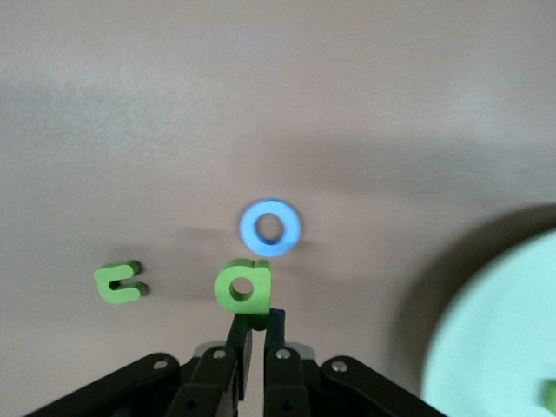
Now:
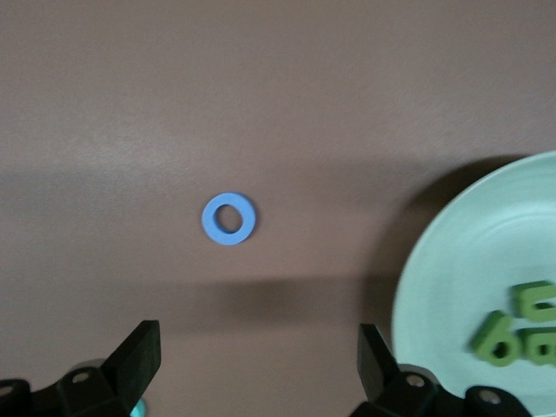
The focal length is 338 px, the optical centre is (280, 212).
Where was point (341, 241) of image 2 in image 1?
[386, 265]
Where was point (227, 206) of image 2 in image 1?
[268, 214]
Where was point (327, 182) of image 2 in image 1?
[383, 201]
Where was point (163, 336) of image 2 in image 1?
[181, 338]
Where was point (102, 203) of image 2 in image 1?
[129, 191]
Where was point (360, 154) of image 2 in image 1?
[424, 176]
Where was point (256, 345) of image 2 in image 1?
hidden
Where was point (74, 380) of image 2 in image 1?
on the gripper
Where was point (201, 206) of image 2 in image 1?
[240, 209]
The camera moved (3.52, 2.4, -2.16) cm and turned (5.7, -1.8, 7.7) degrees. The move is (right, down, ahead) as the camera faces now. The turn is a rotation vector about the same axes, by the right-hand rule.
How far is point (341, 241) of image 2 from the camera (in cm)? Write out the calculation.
Same point in image 1: (386, 265)
Lens distortion: small
Without the rotation = (386, 265) rotated by (-5.7, 1.8, -7.7) degrees = (409, 285)
Disparity in x = 409 - 341 = 68 px
Pixels from centre = 409 - 280 = 129 px
Depth = (focal length · move right - pixels from centre · move ahead) / disparity = (338 · 3.52 - 129 · (-2.16)) / 68 = (1189.76 - (-278.64)) / 68 = 1468.4 / 68 = 21.6 cm
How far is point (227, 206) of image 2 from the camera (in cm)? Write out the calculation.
Same point in image 1: (268, 214)
Lens distortion: small
Without the rotation = (268, 214) rotated by (-5.7, 1.8, -7.7) degrees = (281, 249)
Disparity in x = 281 - 227 = 54 px
Pixels from centre = 281 - 280 = 1 px
Depth = (focal length · move right - pixels from centre · move ahead) / disparity = (338 · 3.52 - 1 · (-2.16)) / 54 = (1189.76 - (-2.16)) / 54 = 1191.92 / 54 = 22.1 cm
